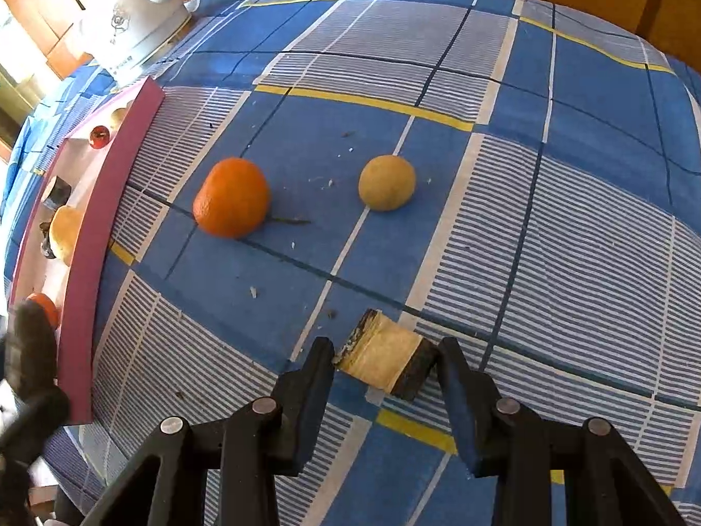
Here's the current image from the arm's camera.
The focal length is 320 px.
A grasp on the small yellow-brown round fruit located at column 386, row 182 requires a jaw opening of about 3 centimetres.
